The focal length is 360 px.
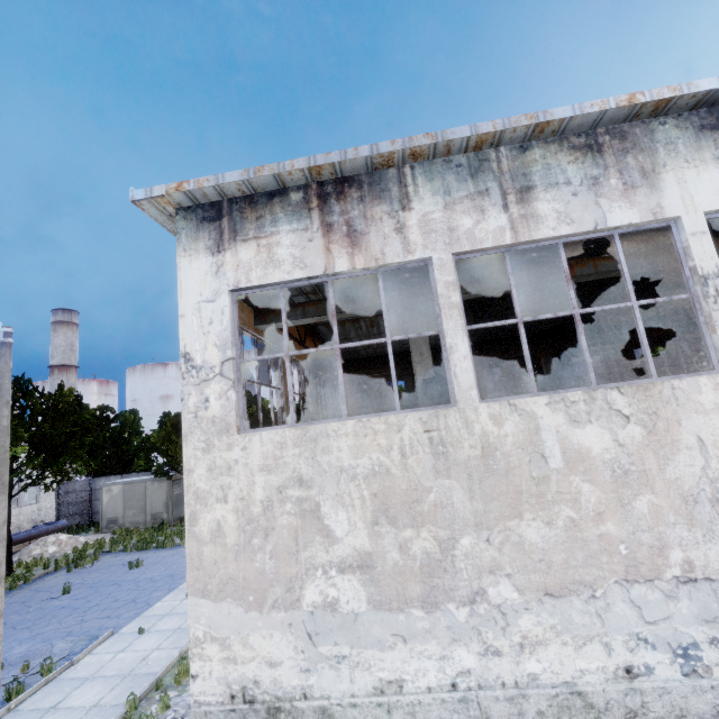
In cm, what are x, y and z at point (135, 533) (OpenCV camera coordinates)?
(-1524, 1180, 2444)

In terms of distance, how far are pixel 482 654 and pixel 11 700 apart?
11008mm

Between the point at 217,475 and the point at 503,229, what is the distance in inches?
255

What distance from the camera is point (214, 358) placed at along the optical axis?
21.2ft

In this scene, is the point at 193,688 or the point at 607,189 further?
the point at 607,189

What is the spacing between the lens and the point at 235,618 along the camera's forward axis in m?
5.67

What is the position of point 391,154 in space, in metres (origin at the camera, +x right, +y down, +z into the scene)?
(0.57, -3.63, 6.37)

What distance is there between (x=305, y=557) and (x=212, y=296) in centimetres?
480

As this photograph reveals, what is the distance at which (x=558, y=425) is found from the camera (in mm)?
5613

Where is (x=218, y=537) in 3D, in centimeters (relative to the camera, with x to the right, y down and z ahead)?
(-232, 293, 591)

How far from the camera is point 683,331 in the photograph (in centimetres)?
1995

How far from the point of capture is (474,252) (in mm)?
6367

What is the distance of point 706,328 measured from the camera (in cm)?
575

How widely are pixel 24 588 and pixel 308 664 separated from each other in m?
18.8

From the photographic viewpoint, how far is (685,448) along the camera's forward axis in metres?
5.36

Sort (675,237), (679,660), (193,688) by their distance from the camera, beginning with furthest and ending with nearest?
(675,237) > (193,688) > (679,660)

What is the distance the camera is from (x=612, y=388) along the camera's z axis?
5.62m

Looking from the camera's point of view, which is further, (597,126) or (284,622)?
(597,126)

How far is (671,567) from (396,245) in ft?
21.1

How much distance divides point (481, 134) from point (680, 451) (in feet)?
19.5

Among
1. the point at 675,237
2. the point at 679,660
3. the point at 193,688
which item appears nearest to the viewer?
the point at 679,660

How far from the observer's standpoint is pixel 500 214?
6305mm

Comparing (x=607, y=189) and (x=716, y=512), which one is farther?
(x=607, y=189)
